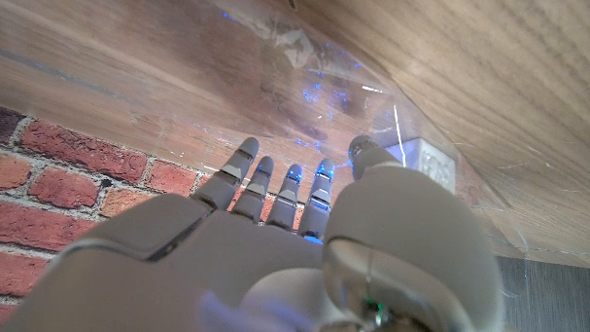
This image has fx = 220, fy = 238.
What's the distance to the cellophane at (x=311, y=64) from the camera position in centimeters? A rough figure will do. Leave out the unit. 12
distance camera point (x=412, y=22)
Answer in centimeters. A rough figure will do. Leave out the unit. 9
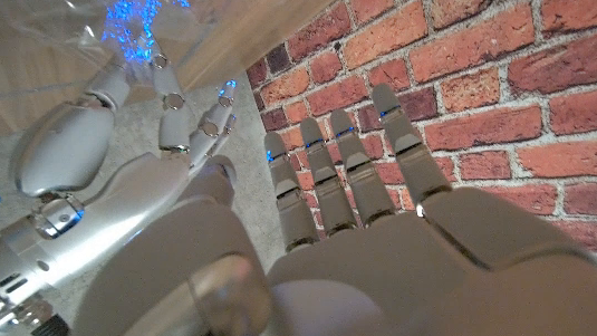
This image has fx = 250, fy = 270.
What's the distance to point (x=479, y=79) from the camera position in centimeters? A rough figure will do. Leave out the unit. 40
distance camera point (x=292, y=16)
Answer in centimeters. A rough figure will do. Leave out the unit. 51
